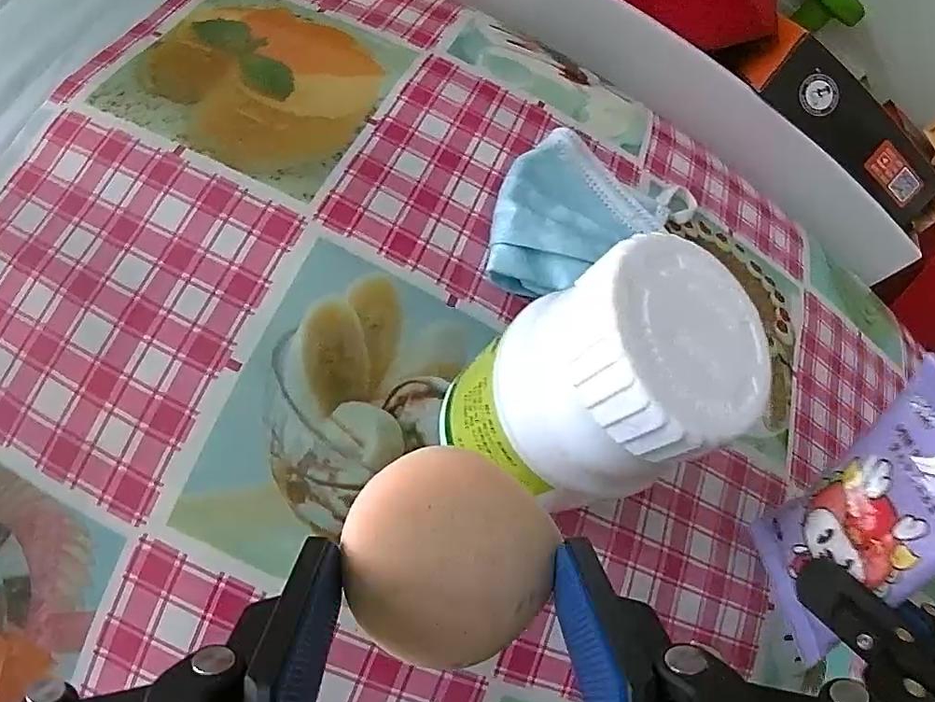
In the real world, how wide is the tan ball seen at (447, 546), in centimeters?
4.6
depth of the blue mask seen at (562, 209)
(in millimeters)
218
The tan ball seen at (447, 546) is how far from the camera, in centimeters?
11.4
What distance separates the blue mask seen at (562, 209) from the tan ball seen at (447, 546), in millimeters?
157
